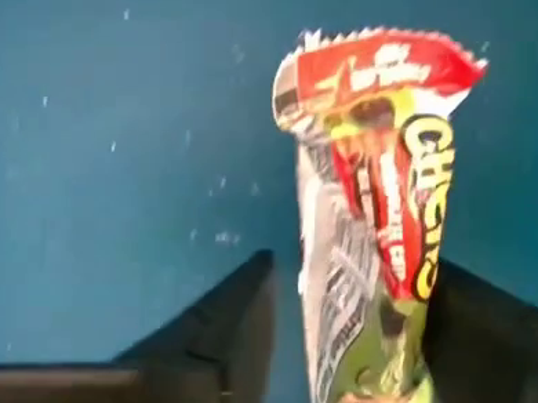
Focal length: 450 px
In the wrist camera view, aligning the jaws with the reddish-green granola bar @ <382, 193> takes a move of 0.5 centimeters to the right and 2.7 centimeters up.
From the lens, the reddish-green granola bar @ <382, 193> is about 8.0 centimeters away.
